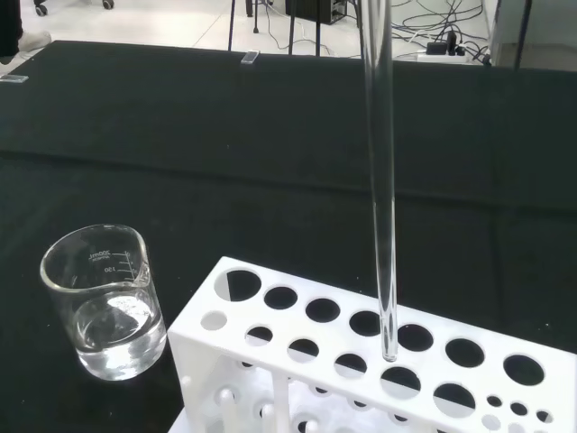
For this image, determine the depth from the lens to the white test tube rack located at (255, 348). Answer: approximately 12.6 inches
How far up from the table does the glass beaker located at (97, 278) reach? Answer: approximately 3.9 inches
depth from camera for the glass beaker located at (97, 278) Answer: approximately 16.8 inches
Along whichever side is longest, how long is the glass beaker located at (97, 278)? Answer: approximately 4.5 inches
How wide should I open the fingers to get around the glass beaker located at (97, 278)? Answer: approximately 2.8 inches
